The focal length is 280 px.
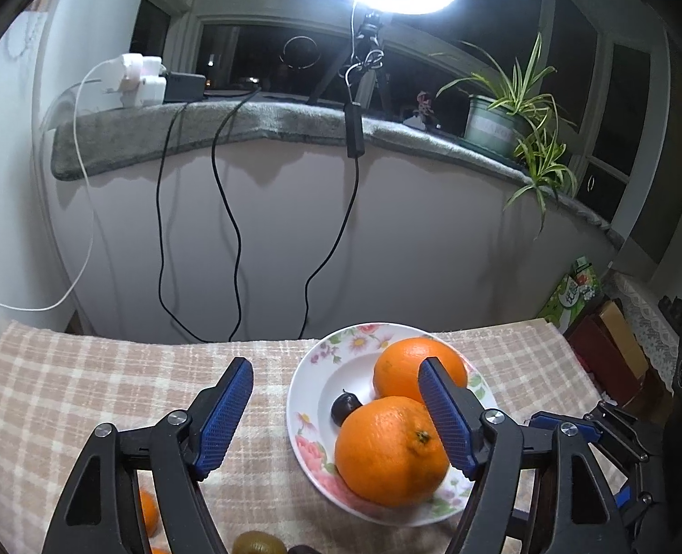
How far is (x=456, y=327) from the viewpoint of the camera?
0.63 m

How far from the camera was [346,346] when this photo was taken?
0.769 feet

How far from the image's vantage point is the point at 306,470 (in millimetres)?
136

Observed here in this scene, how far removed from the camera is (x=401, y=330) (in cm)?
25.5

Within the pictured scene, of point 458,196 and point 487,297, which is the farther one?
point 487,297

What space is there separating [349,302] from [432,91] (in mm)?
994

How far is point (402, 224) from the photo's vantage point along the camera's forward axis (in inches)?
16.47

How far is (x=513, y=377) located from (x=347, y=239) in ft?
0.99

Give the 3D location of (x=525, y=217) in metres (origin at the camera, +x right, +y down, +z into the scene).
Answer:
(0.377, -0.124, 0.471)

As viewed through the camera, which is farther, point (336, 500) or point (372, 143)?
point (372, 143)

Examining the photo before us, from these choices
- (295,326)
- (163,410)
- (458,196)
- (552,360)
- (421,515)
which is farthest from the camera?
(295,326)

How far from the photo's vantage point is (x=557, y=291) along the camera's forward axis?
662 millimetres

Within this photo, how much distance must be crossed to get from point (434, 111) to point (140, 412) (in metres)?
1.22

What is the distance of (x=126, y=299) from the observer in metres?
0.36

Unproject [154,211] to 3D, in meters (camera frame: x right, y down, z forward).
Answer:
(-0.248, -0.090, 0.305)

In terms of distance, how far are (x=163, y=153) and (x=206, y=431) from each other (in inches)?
12.66

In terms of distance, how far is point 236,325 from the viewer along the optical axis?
17.93 inches

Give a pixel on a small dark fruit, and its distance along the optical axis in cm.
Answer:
(345,407), 19.3 cm

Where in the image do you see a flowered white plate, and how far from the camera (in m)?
(305, 395), 0.188 m

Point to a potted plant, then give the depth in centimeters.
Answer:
[491,123], 40.5 centimeters
